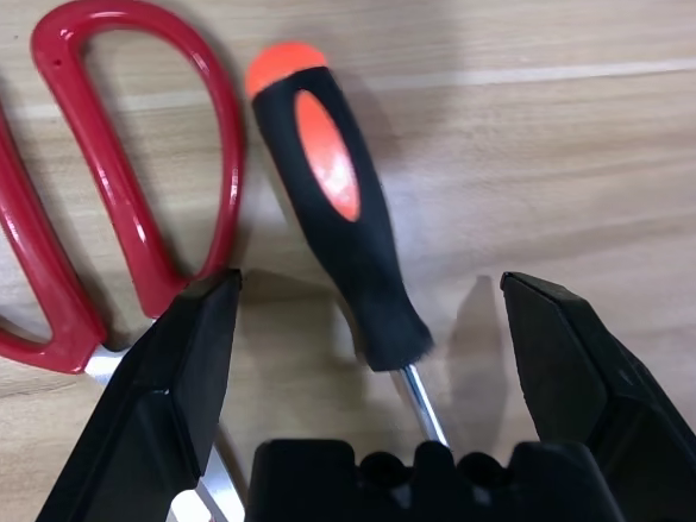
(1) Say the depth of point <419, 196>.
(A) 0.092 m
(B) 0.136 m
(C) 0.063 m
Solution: B
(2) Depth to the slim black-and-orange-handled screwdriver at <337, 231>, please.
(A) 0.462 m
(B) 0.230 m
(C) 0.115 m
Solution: C
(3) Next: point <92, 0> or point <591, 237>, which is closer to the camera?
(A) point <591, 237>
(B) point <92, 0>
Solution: B
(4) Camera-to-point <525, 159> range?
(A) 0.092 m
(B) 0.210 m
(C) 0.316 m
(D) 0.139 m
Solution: D
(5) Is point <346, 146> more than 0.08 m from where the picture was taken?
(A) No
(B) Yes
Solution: B
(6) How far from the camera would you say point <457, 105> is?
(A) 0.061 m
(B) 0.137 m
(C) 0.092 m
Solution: B
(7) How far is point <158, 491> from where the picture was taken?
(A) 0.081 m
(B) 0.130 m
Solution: A
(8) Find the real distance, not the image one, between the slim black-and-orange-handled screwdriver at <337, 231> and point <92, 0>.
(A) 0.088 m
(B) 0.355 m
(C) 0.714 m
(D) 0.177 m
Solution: A
